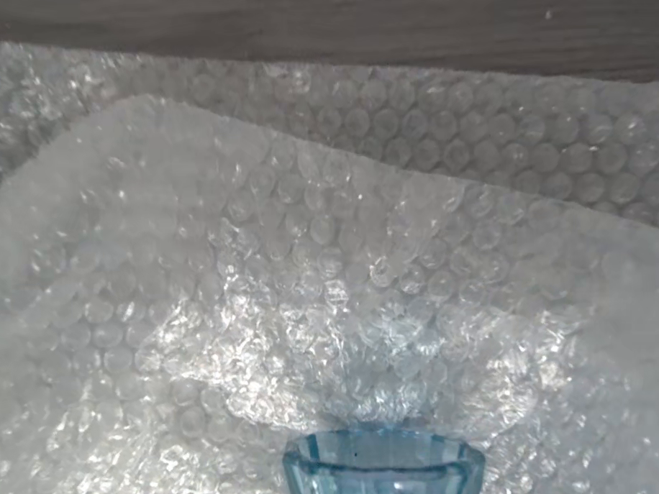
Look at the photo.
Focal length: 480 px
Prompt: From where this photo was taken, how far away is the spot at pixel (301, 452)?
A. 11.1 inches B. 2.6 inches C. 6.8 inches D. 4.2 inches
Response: C

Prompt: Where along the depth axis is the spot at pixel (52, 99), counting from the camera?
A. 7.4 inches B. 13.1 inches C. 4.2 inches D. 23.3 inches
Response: A

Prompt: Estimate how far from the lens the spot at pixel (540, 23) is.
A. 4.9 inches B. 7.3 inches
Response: B

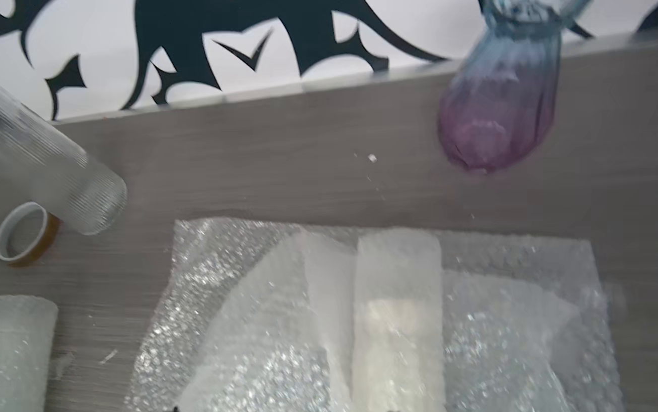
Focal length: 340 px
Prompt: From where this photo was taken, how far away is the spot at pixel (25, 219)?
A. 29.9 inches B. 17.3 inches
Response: B

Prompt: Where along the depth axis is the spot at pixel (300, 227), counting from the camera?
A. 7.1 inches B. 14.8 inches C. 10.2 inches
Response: B

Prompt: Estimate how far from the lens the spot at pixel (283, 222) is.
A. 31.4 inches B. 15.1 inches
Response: B

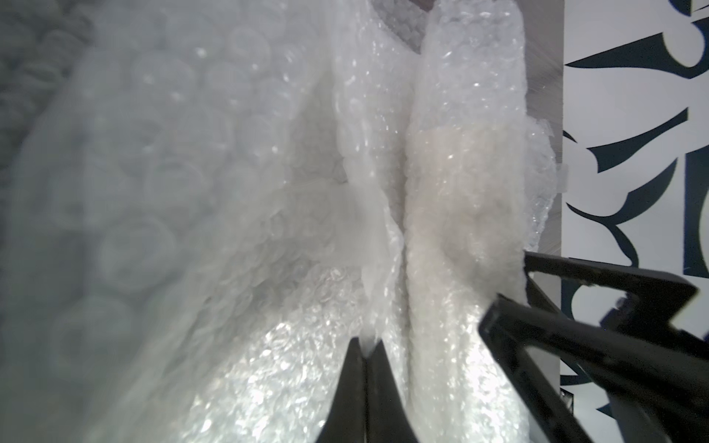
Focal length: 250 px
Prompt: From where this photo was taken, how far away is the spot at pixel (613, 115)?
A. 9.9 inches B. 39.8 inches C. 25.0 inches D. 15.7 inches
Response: D

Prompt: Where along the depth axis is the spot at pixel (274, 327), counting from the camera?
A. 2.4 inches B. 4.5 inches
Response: B

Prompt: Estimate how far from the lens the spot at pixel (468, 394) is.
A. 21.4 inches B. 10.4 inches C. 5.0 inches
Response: C

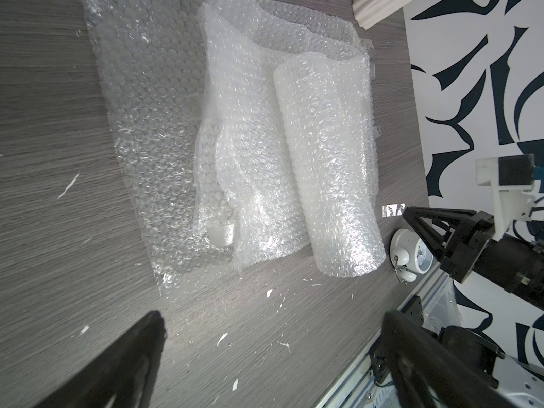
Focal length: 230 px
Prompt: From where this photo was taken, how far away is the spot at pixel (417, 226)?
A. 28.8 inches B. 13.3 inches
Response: B

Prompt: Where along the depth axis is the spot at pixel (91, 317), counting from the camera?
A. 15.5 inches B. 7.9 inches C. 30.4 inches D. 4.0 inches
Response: B

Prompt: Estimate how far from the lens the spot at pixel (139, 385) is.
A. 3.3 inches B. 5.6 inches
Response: A

